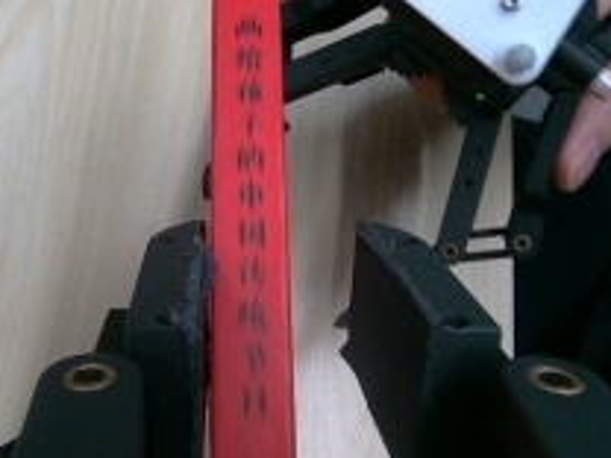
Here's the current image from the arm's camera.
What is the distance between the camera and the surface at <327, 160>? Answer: About 29.8 centimeters from the camera.
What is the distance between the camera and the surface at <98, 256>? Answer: About 26.1 centimeters from the camera.
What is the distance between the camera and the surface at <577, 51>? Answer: About 18.5 centimeters from the camera.
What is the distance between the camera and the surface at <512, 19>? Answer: About 15.7 centimeters from the camera.
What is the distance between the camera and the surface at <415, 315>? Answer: About 8.3 centimeters from the camera.
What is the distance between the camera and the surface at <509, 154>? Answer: About 31.7 centimeters from the camera.
